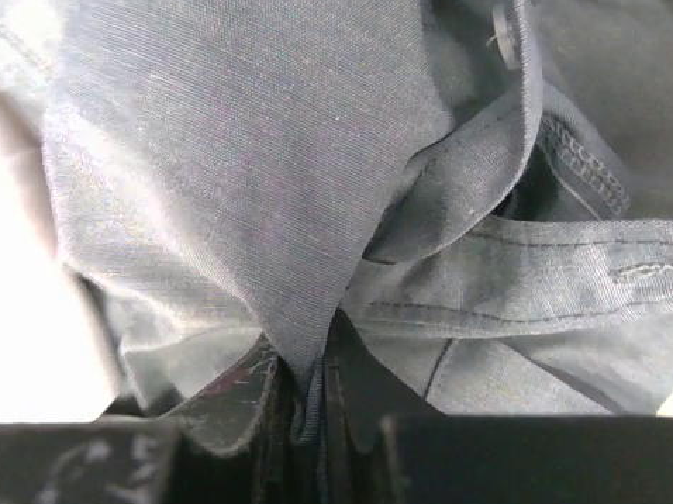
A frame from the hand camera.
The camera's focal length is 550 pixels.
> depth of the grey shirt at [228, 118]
11.2cm
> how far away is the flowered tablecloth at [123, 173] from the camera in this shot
not in view
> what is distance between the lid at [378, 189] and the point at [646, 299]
no lid in this image
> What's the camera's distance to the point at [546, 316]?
13.6cm
